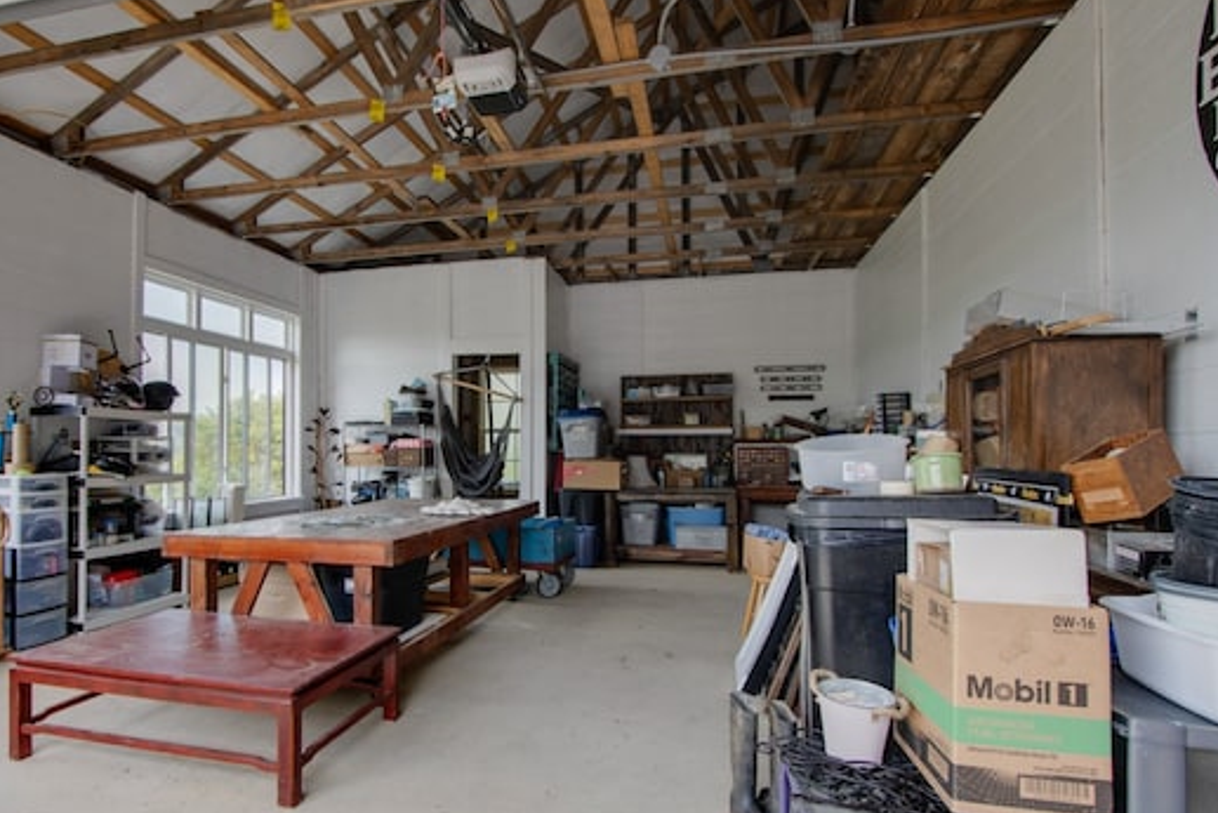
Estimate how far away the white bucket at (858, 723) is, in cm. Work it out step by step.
Opposite edges: (817, 706), (908, 706)
Physical span ≈ 21.8 cm
Apparent span = 908 − 817 = 91 px
Focal length ≈ 650 px
Distance from the camera = focal length × physical span / apparent span = 650 × 21.8 / 91 = 155.7 cm
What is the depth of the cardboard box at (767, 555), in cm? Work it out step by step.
Opposite edges: (759, 525), (759, 579)
Physical span ≈ 26.5 cm
Apparent span = 579 − 525 = 54 px
Distance from the camera = focal length × physical span / apparent span = 650 × 26.5 / 54 = 319.0 cm
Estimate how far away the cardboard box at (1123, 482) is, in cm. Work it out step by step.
Opposite edges: (1072, 495), (1180, 462)
Physical span ≈ 35.8 cm
Apparent span = √((1180 − 1072)² + (495 − 462)²) = 113 px
Distance from the camera = focal length × physical span / apparent span = 650 × 35.8 / 113 = 205.9 cm
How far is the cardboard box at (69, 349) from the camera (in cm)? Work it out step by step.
Opposite edges: (41, 348), (98, 352)
Physical span ≈ 41.8 cm
Apparent span = √((98 − 41)² + (352 − 348)²) = 57 px
Distance from the camera = focal length × physical span / apparent span = 650 × 41.8 / 57 = 476.7 cm
